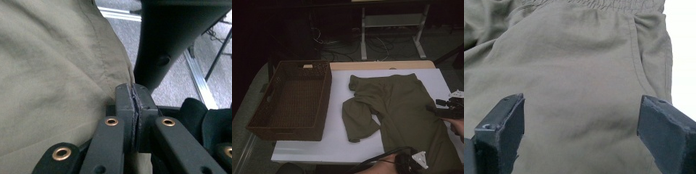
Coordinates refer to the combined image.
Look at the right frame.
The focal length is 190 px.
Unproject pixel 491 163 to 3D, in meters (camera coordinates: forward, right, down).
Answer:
(0.063, -0.031, 0.027)

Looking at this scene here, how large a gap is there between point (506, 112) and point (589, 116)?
10.3cm

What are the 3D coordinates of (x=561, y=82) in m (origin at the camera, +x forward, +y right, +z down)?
(0.194, -0.019, -0.004)

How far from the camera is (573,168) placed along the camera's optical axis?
143mm

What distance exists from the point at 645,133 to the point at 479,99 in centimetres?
16.0

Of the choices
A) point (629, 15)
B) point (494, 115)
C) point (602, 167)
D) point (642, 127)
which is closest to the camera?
point (494, 115)

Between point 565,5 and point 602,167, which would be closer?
point 602,167

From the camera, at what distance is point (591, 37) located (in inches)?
8.95

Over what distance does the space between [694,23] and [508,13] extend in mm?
244

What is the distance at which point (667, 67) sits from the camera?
207 millimetres

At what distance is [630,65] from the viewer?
21.3 centimetres

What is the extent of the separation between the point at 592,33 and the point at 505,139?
18.7 centimetres

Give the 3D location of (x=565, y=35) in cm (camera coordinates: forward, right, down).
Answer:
(22.4, -1.7, -5.9)

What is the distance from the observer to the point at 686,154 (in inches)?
2.75

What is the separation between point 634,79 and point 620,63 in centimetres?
2.8

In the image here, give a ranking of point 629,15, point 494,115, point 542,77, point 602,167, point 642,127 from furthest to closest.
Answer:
point 629,15
point 542,77
point 602,167
point 642,127
point 494,115

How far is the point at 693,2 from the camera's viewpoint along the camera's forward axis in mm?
278

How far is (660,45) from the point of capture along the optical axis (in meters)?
0.228

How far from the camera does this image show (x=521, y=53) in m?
0.207

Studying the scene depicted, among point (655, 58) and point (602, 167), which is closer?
point (602, 167)

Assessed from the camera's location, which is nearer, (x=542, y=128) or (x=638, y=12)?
(x=542, y=128)

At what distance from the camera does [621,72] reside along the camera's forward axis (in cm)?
20.8

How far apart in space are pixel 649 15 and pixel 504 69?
0.180 meters
